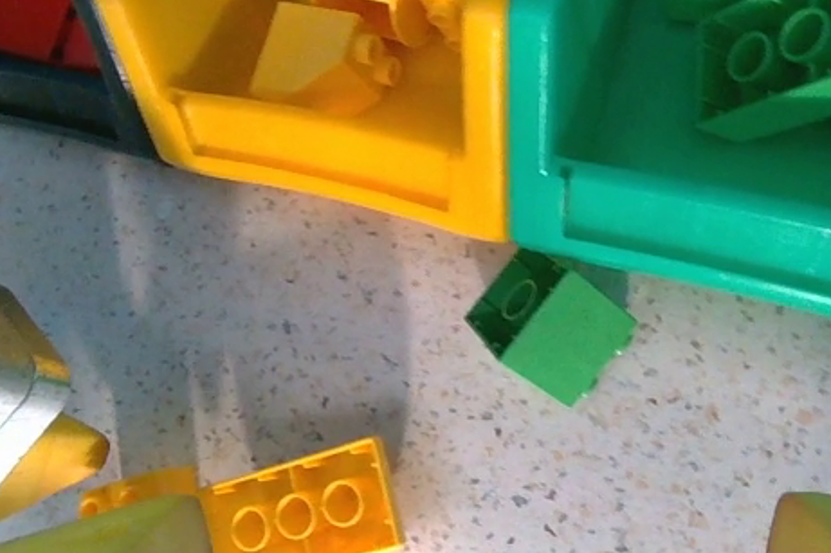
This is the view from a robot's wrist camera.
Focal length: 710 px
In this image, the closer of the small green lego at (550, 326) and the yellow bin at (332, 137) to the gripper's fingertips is the small green lego.
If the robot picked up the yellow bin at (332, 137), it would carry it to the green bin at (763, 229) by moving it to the right in the frame.
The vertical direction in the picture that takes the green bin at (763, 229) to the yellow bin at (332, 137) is up.
